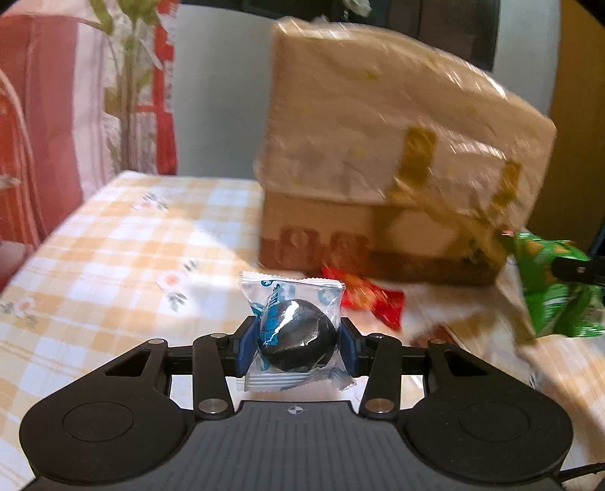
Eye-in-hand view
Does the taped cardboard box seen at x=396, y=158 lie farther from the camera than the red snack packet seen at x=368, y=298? No
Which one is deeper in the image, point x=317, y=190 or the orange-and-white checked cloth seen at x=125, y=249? The orange-and-white checked cloth seen at x=125, y=249 lies farther out.
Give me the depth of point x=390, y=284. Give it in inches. Roughly 10.8 in.
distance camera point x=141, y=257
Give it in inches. Estimated at 10.3 in.
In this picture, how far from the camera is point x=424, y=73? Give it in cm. Around 15.7 cm.
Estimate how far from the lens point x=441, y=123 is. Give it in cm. About 18.2 cm.
